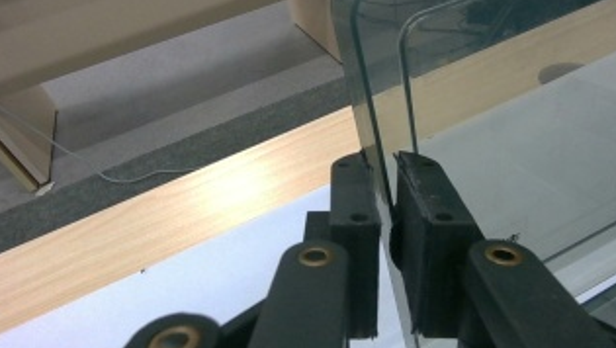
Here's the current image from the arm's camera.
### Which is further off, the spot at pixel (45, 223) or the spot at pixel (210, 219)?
the spot at pixel (45, 223)

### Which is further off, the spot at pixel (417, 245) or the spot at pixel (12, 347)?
the spot at pixel (12, 347)

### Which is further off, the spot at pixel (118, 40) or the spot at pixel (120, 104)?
the spot at pixel (120, 104)

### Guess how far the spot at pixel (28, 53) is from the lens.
1.33 meters

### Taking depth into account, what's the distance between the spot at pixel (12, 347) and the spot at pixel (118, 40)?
1.35 meters

